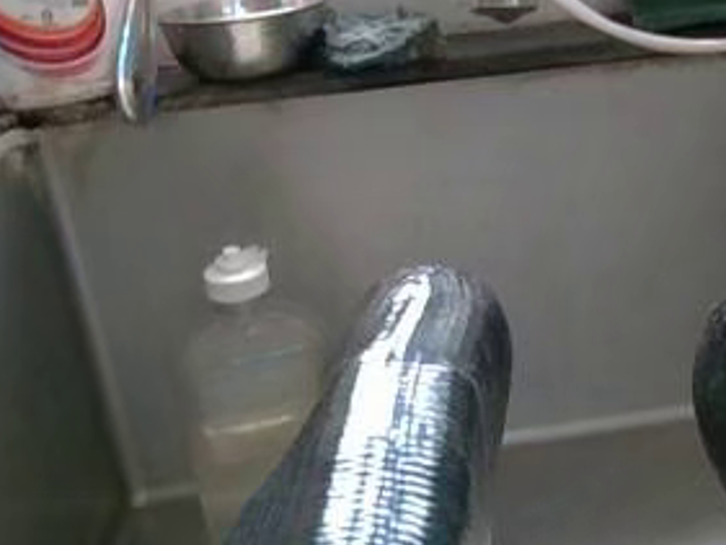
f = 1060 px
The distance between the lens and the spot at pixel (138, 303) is 561 mm.
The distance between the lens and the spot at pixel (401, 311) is 87 mm.
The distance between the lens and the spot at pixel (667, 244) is 553 mm.
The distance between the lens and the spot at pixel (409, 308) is 87 mm.
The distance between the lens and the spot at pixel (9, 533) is 437 mm.
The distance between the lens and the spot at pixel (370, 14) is 542 mm.
